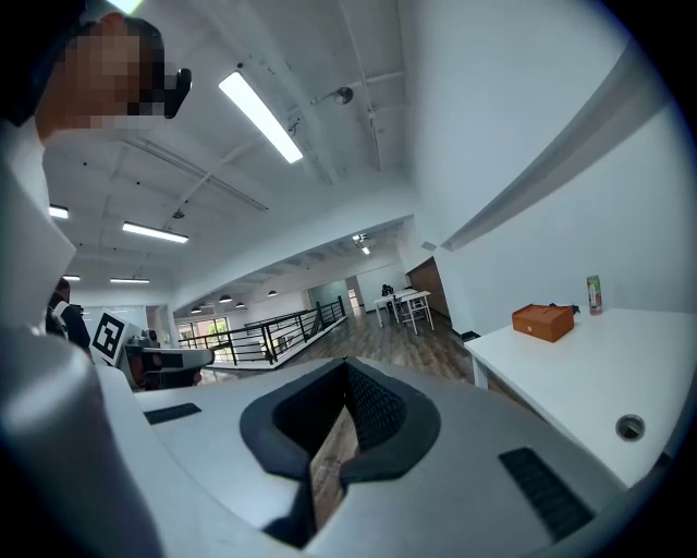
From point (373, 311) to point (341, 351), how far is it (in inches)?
91.95

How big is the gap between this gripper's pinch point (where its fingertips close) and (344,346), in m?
3.96

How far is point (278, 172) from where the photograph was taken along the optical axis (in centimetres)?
242.7

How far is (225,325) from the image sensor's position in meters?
4.32

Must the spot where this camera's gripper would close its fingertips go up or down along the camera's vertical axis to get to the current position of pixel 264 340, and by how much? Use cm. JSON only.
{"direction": "down", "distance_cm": 132.1}

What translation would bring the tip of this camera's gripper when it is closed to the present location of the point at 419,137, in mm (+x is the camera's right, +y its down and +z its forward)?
(891, -1722, 1426)

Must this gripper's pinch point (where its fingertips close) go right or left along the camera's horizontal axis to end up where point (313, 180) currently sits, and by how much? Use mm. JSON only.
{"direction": "left", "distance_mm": 627}

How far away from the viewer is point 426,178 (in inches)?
74.52

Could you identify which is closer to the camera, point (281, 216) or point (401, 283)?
point (281, 216)

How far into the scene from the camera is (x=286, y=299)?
5.04 m

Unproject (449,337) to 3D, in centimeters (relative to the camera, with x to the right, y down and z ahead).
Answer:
(174.3, 102.2, 243.1)

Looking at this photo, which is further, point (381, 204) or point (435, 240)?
point (381, 204)

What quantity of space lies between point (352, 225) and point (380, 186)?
862 mm

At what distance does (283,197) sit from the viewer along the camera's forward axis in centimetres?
315.8

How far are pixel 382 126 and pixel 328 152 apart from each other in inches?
33.97

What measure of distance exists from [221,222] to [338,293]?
3961 millimetres

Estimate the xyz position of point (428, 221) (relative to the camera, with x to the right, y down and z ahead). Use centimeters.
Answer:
(132.1, -88.4, 240.8)

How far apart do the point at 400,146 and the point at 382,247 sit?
347.0 centimetres

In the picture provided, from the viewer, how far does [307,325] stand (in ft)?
15.63

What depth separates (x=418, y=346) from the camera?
253.8 cm

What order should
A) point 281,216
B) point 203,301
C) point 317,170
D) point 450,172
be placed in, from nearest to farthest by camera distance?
1. point 450,172
2. point 317,170
3. point 281,216
4. point 203,301

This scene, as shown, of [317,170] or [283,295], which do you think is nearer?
[317,170]

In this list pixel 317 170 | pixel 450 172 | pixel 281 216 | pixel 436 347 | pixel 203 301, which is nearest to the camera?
pixel 450 172

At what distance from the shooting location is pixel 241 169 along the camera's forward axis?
2.06 m

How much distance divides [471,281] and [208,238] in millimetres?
5959

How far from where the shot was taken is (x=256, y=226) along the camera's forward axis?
3.35m

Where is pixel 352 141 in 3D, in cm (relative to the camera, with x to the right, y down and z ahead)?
(9.6, -209.9, 212.4)
